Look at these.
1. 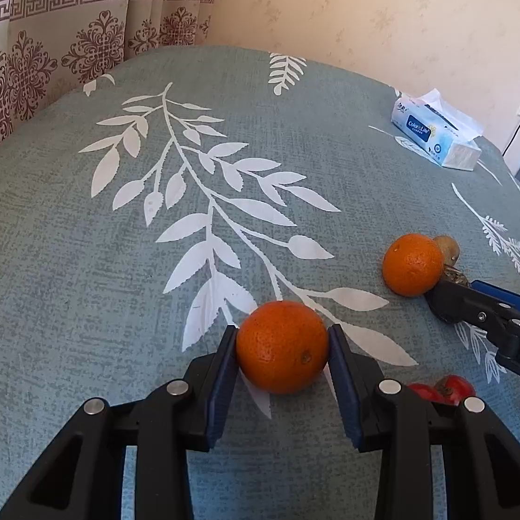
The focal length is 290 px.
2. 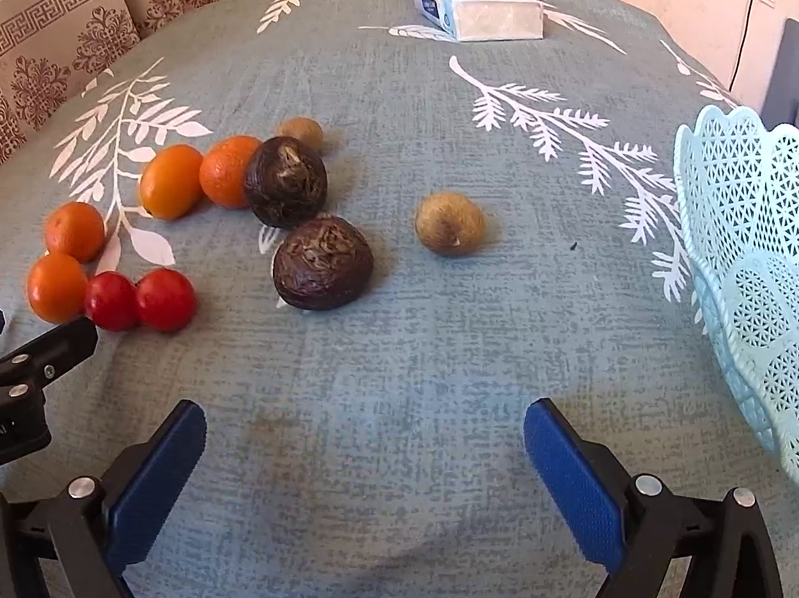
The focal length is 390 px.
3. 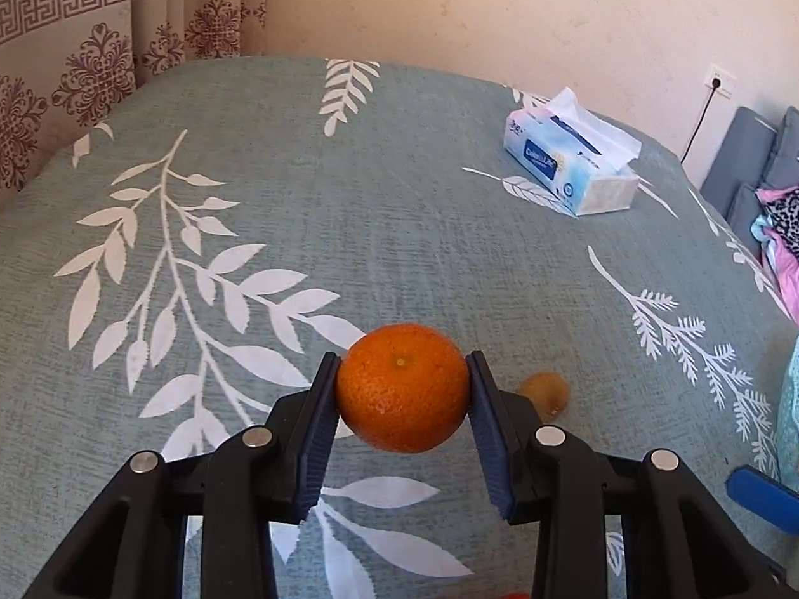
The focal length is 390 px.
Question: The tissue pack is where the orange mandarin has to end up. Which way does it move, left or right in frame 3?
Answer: right

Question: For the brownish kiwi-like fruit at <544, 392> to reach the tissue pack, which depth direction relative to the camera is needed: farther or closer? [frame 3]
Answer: farther

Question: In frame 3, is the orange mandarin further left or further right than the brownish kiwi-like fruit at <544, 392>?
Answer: left

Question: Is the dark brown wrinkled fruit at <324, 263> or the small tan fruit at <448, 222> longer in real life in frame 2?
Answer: the dark brown wrinkled fruit

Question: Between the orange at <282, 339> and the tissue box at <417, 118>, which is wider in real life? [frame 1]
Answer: the tissue box

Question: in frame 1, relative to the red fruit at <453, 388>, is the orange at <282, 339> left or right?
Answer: left

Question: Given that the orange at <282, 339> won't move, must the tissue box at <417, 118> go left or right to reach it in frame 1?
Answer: left

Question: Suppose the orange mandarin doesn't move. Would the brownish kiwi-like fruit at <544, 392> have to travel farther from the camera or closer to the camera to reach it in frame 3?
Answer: closer

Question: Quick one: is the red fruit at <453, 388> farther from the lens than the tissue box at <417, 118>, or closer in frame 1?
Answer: closer

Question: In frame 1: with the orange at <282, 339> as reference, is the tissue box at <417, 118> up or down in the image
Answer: up

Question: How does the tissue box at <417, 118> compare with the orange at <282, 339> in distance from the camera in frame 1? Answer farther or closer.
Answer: farther

